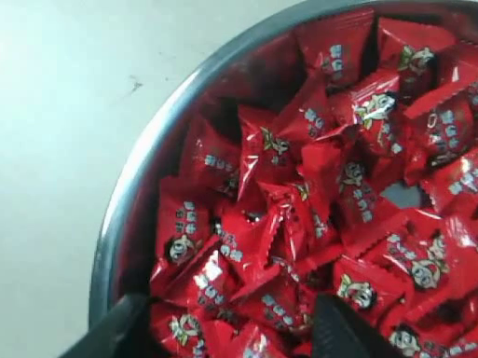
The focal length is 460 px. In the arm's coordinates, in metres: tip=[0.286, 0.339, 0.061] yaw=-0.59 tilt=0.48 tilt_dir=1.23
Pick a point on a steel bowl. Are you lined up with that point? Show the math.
Steel bowl: pixel (242, 72)
Where the gripper would land: (245, 307)
Error right in the picture ≈ -0.003 m
Error up in the picture ≈ 0.089 m
Picture right, in the arm's axes = (cos(yaw), sin(yaw)) = (cos(-0.59), sin(-0.59)) = (0.831, -0.556)
Picture up, in the arm's axes = (-sin(yaw), cos(yaw)) = (0.556, 0.831)
Move = error right × picture right + error up × picture up = -0.003 × (0.831, -0.556) + 0.089 × (0.556, 0.831) = (0.047, 0.076) m
Target = tip + move = (0.286, 0.339) + (0.047, 0.076) = (0.333, 0.415) m
Distance to move = √(0.047² + 0.076²) = 0.089 m
Lined up (within 0.02 m)? 0.089 ≥ 0.02, so no
